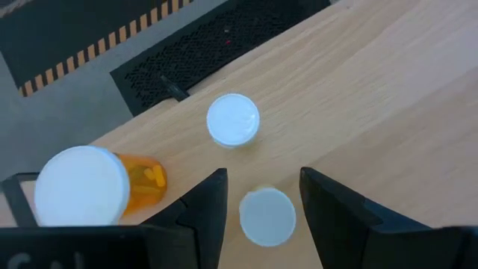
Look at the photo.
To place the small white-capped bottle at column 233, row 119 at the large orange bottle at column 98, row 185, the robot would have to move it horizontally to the left in the image.
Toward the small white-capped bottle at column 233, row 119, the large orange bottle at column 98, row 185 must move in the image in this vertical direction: up.
